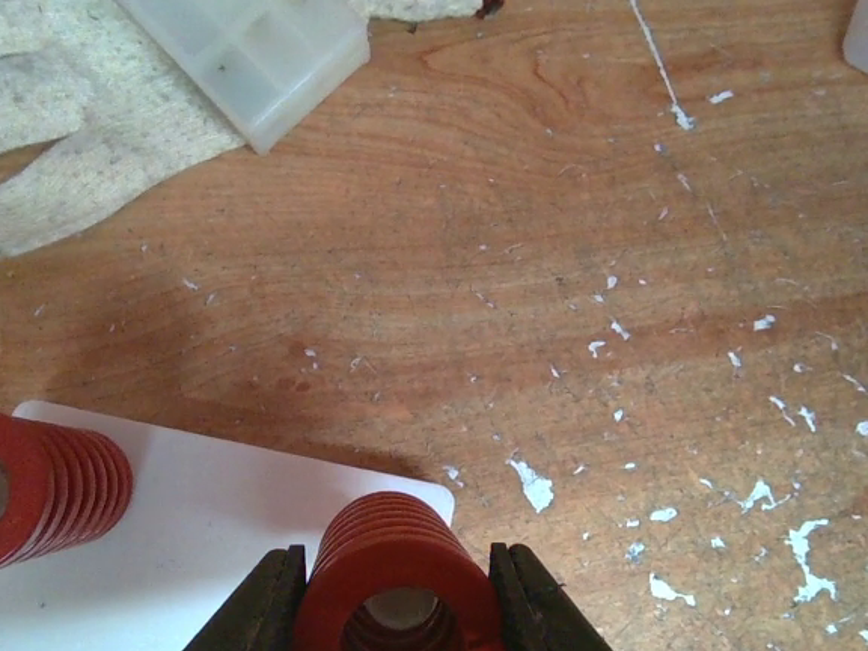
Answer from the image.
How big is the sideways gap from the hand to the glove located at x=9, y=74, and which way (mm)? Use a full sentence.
Seen from the wrist camera, the glove located at x=9, y=74 is offset from the fingertips by 116 mm left.
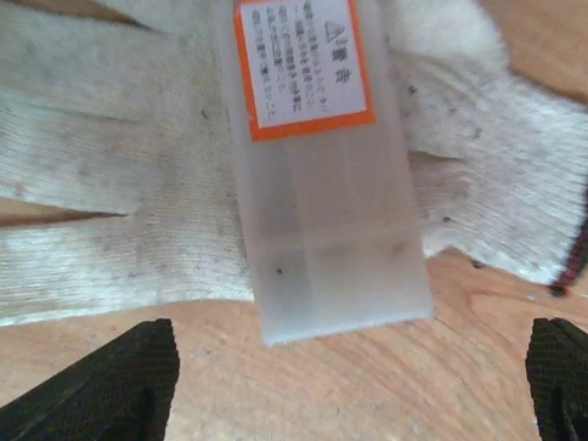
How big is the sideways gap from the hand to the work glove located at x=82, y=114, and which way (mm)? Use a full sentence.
Seen from the wrist camera, the work glove located at x=82, y=114 is offset from the fingertips by 77 mm left.
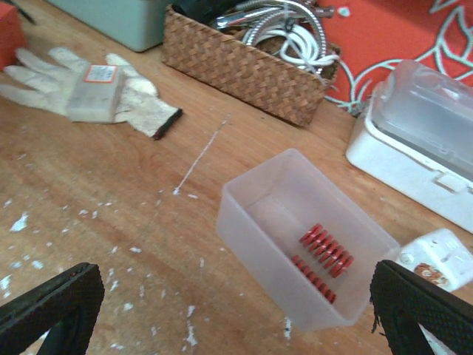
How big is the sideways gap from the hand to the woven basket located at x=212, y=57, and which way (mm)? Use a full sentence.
Seen from the wrist camera, the woven basket located at x=212, y=57 is offset from the fingertips by 40 mm left.
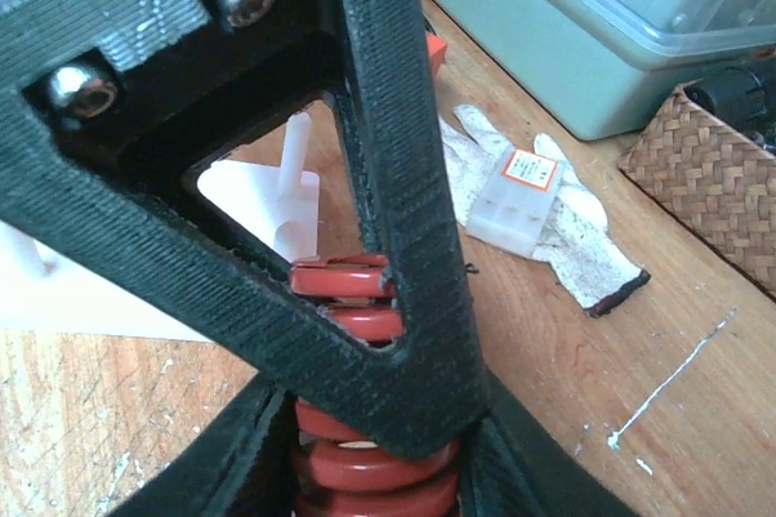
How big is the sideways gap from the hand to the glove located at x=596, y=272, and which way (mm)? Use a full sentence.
Seen from the wrist camera, the glove located at x=596, y=272 is offset from the fingertips by 151 mm right.
